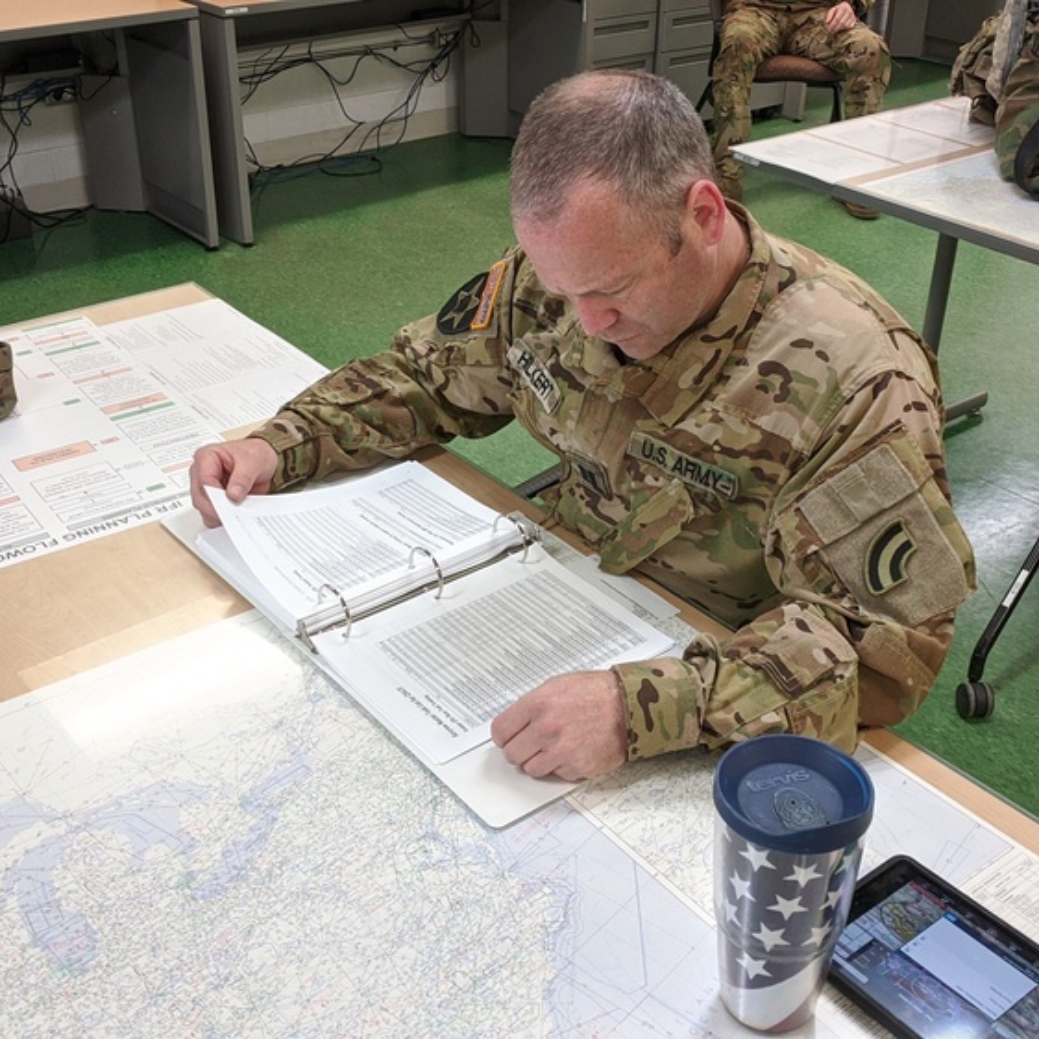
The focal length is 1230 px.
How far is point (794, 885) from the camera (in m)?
0.754
